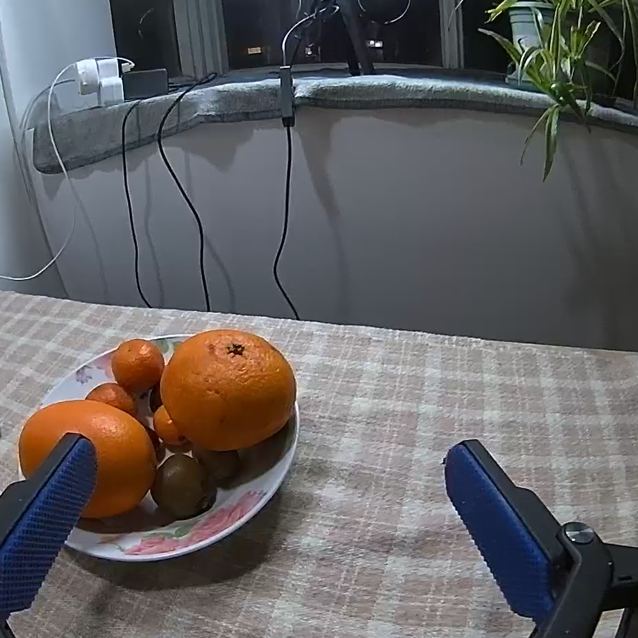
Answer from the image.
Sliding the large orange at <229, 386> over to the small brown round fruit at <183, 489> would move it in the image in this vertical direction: down.
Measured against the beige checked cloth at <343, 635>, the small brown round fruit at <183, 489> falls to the left in the image.
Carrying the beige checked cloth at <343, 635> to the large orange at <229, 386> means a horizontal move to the left in the frame.
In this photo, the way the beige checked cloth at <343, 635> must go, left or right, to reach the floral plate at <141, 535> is left.
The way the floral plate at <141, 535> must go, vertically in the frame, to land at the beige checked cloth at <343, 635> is down.
